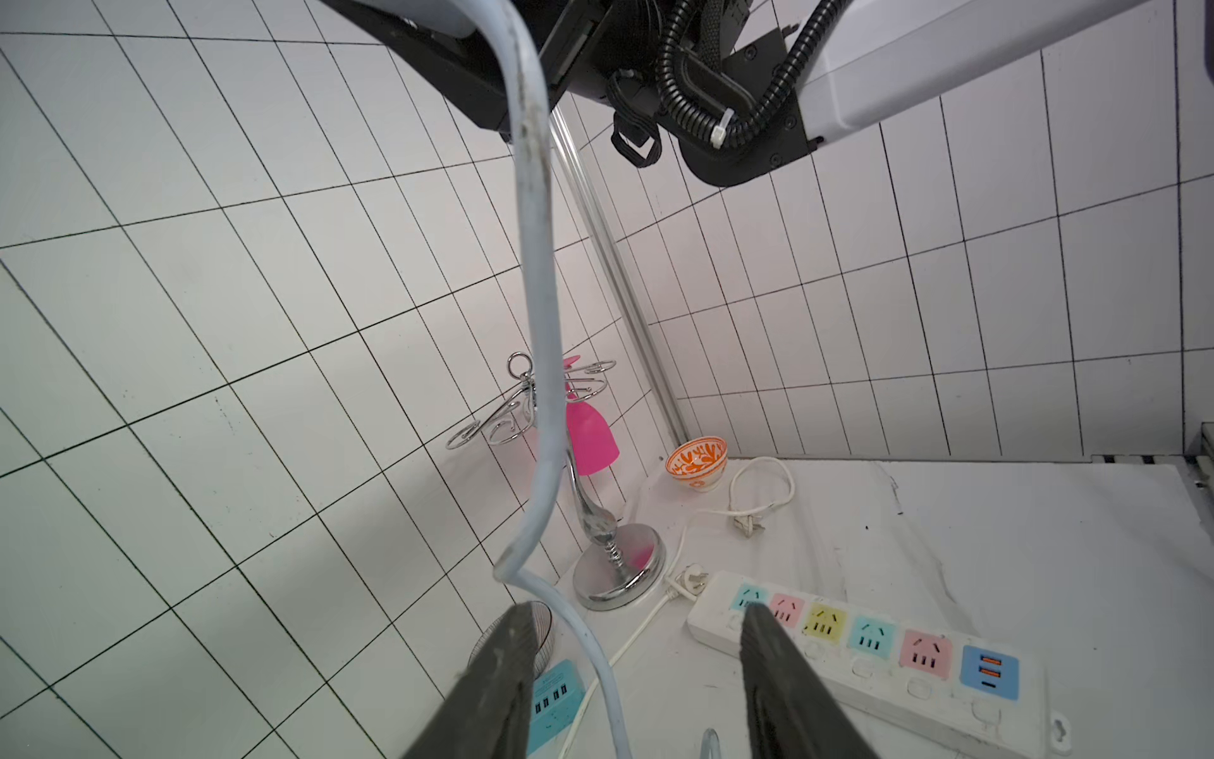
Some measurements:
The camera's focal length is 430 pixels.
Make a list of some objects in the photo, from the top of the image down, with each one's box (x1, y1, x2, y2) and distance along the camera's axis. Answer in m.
- orange patterned bowl: [666, 436, 727, 491], 0.769 m
- white power strip: [687, 572, 1070, 759], 0.308 m
- blue plastic object: [849, 616, 897, 660], 0.377 m
- blue plastic object: [960, 645, 1019, 701], 0.321 m
- blue plastic object: [527, 659, 584, 755], 0.461 m

